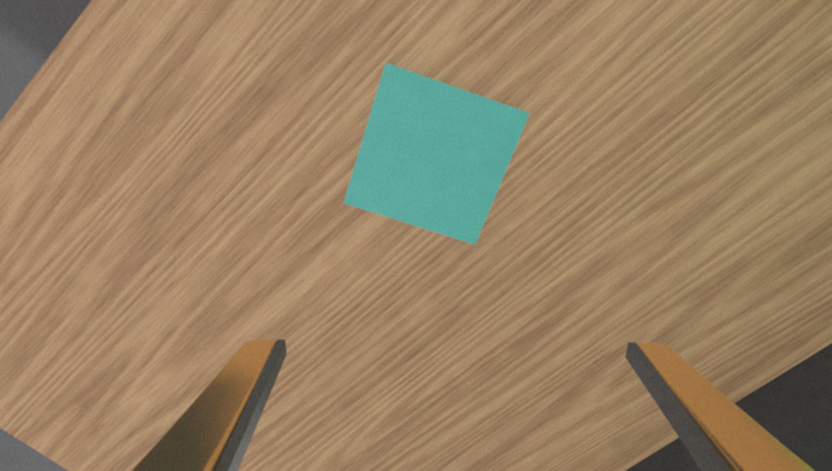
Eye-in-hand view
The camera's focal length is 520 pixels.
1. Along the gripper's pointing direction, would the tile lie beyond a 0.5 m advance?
no
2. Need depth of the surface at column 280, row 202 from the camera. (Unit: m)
0.392 m
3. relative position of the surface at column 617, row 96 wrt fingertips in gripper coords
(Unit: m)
right 0.131 m; up 0.032 m; forward 0.270 m
